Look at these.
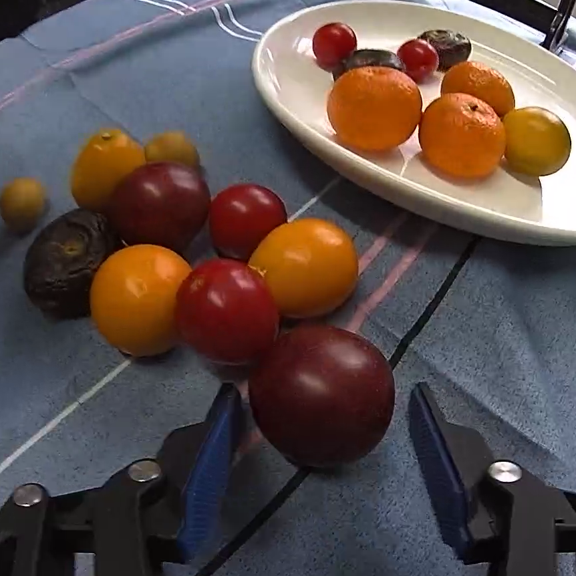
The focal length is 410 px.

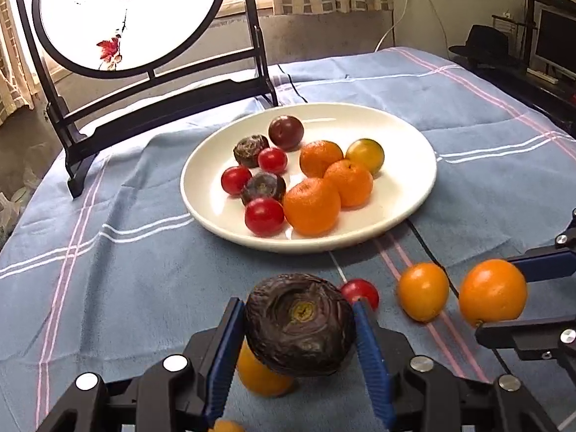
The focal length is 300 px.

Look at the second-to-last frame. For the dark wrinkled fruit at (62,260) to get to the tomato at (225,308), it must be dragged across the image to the right.
